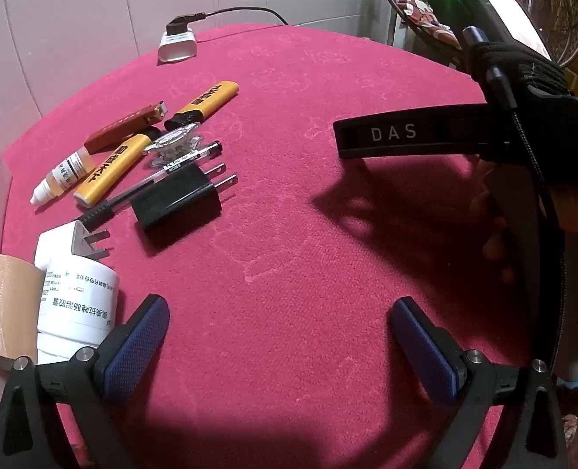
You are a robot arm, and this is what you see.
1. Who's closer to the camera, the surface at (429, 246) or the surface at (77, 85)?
the surface at (429, 246)
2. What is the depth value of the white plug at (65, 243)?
4 inches
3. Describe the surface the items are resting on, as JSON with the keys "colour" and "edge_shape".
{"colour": "pinkish red", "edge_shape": "curved"}
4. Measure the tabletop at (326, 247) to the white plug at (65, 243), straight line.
5 inches
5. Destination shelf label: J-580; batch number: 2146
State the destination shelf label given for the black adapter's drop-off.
The destination shelf label is J-580.
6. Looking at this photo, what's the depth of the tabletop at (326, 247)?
5 inches
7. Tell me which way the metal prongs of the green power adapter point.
The adapter is black; its prongs point right.
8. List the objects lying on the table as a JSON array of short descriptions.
["black plug adapter with two prongs", "white plug adapter", "white bottle with printed label", "tan cylindrical object", "small bottle with white cap", "two yellow and black tubes", "reddish-brown object with metal end", "slim black and silver pen-like object", "clear shiny object", "white device with black cable"]
